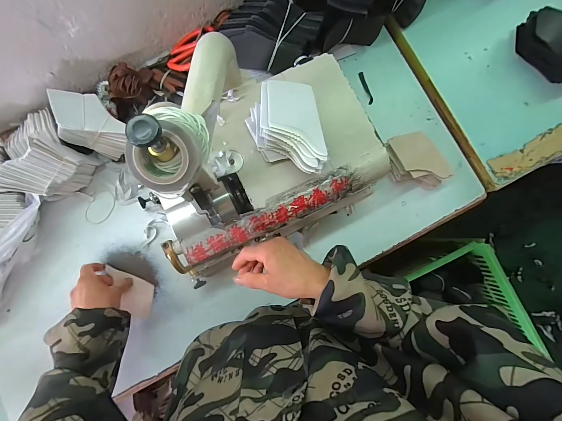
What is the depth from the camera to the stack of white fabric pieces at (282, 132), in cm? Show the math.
Edges: (305, 84), (305, 173)
Actual size across the line of sight: about 12.8 cm
Size in the image = 173 - 84 = 89 px
Focal length: about 280 px
Depth = focal length * actual size / size in the image = 280 * 12.8 / 89 = 40.3 cm
